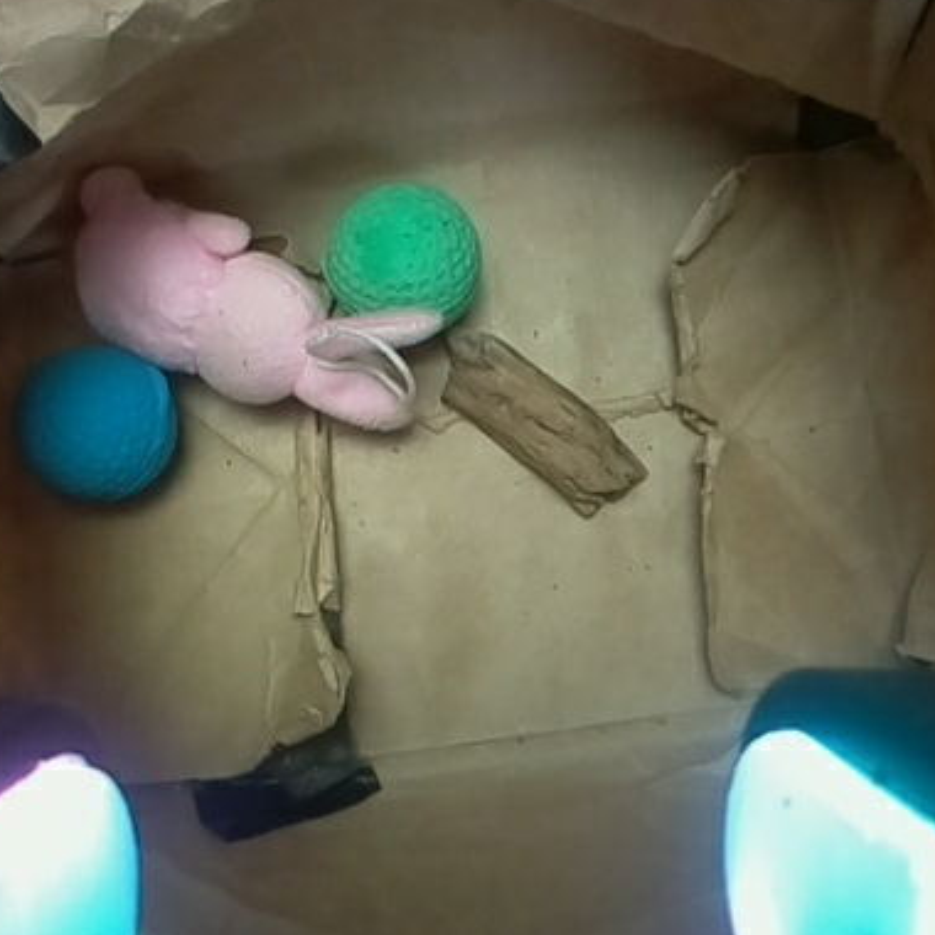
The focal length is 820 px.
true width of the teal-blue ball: 39 millimeters.
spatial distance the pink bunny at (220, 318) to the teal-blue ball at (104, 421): 39 millimeters.
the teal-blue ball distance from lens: 199 millimeters.
